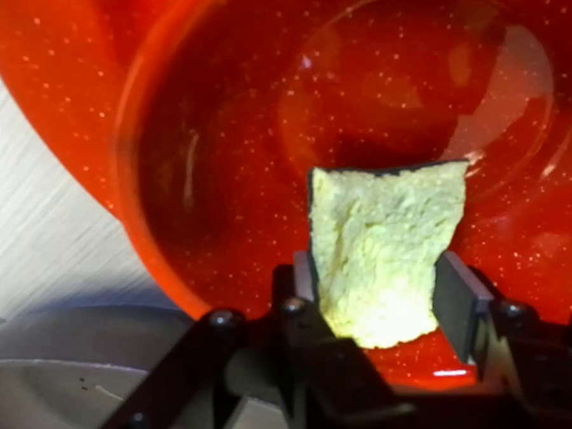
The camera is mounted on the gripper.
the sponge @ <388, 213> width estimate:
4.5 centimeters
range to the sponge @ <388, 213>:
15.3 centimeters
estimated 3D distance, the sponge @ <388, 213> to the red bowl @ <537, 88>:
6.4 centimeters
